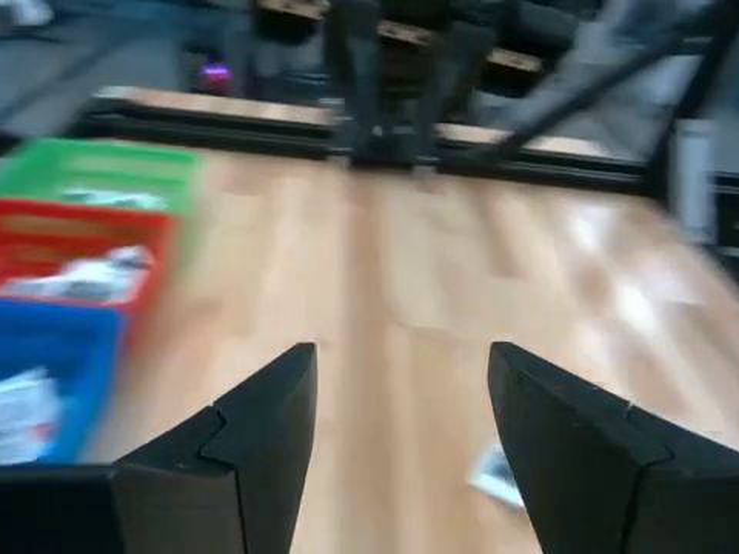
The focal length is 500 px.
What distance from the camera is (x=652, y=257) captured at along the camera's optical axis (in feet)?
1.786

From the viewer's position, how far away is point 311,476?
0.290 meters

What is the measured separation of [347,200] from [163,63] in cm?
349.8

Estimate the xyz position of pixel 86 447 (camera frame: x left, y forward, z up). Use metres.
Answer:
(0.164, 0.283, -0.099)

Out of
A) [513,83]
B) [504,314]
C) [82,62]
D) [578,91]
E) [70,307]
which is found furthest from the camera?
[82,62]

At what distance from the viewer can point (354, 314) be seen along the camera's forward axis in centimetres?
40.7

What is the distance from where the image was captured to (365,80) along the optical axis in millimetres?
276

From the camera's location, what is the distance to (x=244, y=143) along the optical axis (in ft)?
2.040

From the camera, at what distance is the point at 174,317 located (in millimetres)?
377

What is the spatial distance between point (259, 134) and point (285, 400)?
60.9 centimetres

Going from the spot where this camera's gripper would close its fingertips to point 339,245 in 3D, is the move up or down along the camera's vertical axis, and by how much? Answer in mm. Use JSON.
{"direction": "up", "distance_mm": 51}

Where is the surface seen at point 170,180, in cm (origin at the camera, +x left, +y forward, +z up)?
(19.5, 48.3, 9.4)

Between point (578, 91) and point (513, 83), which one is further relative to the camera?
point (578, 91)

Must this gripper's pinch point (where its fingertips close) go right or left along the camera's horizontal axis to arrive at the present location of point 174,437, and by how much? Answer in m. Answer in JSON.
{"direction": "left", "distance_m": 0.033}

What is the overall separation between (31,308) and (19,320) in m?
0.013

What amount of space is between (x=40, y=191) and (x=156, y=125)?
199mm

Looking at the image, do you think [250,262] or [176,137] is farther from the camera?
[176,137]

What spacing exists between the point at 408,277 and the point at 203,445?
400 mm

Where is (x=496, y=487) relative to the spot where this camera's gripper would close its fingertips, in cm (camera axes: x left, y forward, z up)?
(-6.8, 18.9, -10.6)

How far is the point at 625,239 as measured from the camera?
1.866ft

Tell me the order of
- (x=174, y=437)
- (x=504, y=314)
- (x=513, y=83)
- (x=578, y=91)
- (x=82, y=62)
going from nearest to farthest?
(x=174, y=437), (x=513, y=83), (x=504, y=314), (x=578, y=91), (x=82, y=62)

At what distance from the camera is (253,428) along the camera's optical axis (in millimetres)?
66

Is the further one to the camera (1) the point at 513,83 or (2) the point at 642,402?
(2) the point at 642,402

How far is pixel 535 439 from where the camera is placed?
8.5cm

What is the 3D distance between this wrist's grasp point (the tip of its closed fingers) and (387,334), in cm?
28.5

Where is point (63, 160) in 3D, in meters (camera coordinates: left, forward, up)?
(0.296, 0.474, 0.113)

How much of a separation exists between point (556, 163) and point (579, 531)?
67.1 centimetres
